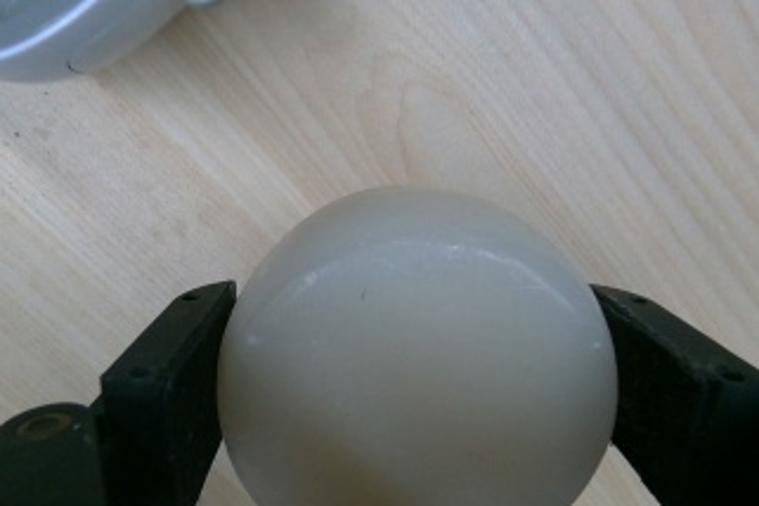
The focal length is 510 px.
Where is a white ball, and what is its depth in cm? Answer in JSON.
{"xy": [419, 360], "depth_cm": 7.7}
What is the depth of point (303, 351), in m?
0.08
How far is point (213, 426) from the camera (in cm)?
8.5
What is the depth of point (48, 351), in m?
0.18
